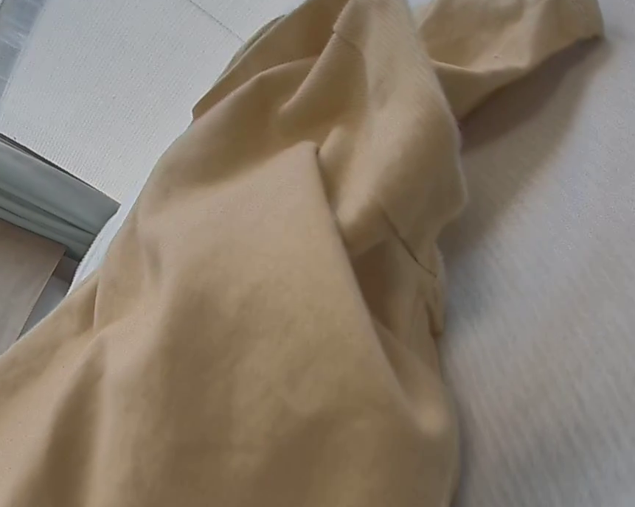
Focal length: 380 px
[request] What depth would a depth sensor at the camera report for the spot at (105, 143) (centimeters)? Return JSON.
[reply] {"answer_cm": 117.4}
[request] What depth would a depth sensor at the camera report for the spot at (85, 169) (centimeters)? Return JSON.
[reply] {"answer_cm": 119.3}
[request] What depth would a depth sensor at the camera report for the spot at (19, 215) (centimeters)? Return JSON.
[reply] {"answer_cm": 108.8}
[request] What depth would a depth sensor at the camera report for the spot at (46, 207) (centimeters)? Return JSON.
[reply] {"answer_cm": 110.4}
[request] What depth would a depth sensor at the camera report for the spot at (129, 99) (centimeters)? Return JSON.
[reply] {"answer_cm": 114.6}
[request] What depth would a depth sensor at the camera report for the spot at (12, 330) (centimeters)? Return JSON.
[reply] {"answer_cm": 85.3}
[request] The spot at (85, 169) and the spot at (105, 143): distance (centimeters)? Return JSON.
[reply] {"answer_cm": 12.1}
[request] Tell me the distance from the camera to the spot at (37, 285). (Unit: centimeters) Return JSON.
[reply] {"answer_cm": 103.0}
